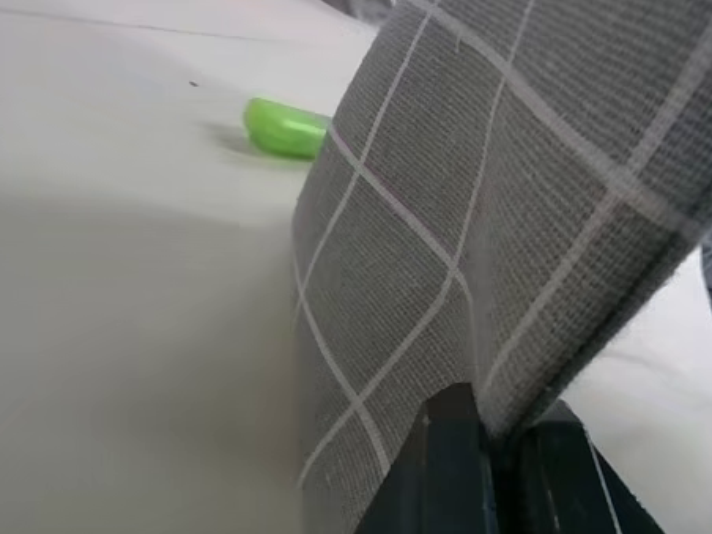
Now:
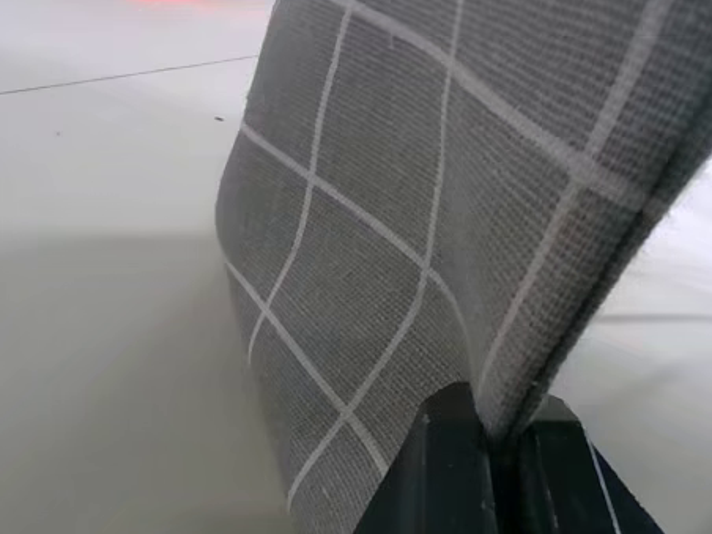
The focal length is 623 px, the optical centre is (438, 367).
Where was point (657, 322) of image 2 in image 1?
hidden
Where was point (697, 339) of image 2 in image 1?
[609, 380]
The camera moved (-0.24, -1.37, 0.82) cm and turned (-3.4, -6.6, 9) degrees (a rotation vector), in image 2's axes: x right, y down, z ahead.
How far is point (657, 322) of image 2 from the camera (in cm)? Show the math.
Match in image 1: hidden, so can't triangulate
Depth by eye ≈ 27.5 cm
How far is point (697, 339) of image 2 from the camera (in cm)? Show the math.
Match in image 1: (609, 380)
Lens distortion: small
Corrected for the turn = (609, 380) rotated by (3.4, 6.6, -9) degrees = (686, 309)
Shift in y = 309 − 339 = -30 px
Pixels from centre = 309 − 367 = -58 px
Depth = (focal length × move down − pixels from centre × move ahead) / shift = (623 × (-1.37) − (-58) × 0.82) / (-30) = (-853.51 − (-47.56)) / (-30) = -805.95 / (-30) = 26.9 cm
